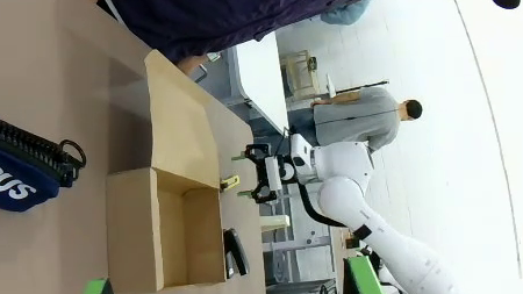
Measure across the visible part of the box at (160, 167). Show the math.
Real size ≈ 41.5 cm
Edge pixels: (154, 52), (167, 285)
Size in pixels = √((167 - 154)² + (285 - 52)²) = 233 px
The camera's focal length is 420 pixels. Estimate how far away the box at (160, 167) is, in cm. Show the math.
Depth = focal length × real size / size in pixels = 420 × 41.5 / 233 = 74.8 cm
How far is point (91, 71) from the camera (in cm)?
63.8
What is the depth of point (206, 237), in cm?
80.8
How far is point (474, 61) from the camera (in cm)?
376.6
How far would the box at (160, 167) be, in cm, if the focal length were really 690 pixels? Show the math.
Depth = focal length × real size / size in pixels = 690 × 41.5 / 233 = 122.9 cm
